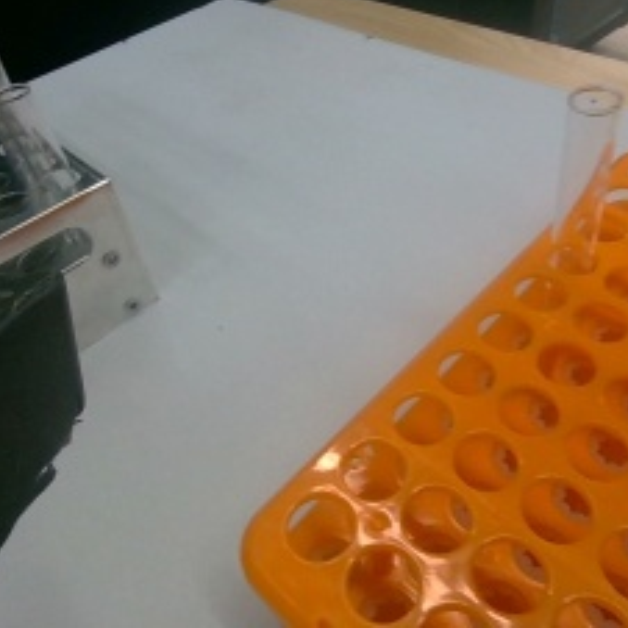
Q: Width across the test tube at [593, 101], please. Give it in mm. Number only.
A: 15
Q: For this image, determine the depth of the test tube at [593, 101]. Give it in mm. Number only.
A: 177
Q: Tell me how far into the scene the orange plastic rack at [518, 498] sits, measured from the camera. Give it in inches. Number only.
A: 6
